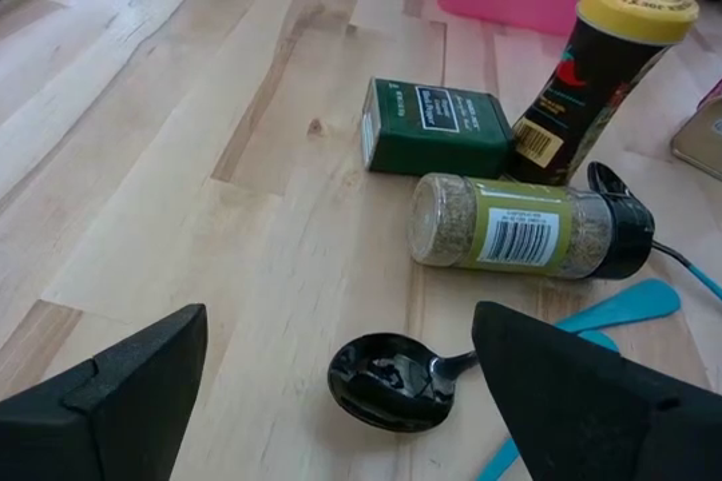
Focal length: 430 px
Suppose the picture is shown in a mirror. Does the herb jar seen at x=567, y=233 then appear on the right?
No.
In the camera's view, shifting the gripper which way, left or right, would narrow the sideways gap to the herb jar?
Right.
